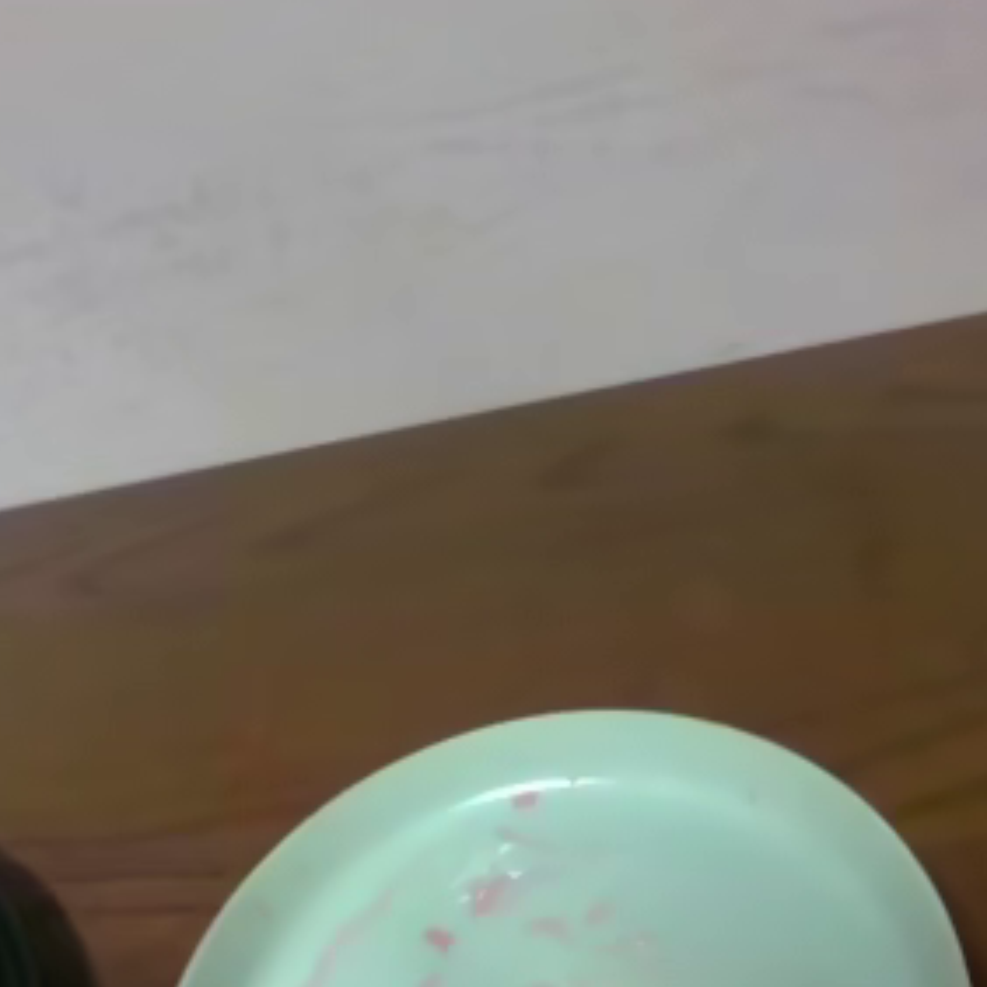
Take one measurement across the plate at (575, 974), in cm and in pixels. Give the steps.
True span ~ 18.7 cm
Edges: (197, 953), (957, 953)
Apparent span = 957 - 197 = 760 px
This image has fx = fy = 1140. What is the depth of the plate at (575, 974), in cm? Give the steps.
Depth = focal length * true span / apparent span = 1140 * 18.7 / 760 = 28.1 cm
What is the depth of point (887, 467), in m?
0.481
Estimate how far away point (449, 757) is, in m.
0.336
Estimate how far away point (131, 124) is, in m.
0.546
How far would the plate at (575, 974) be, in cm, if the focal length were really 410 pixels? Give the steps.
Depth = focal length * true span / apparent span = 410 * 18.7 / 760 = 10.1 cm
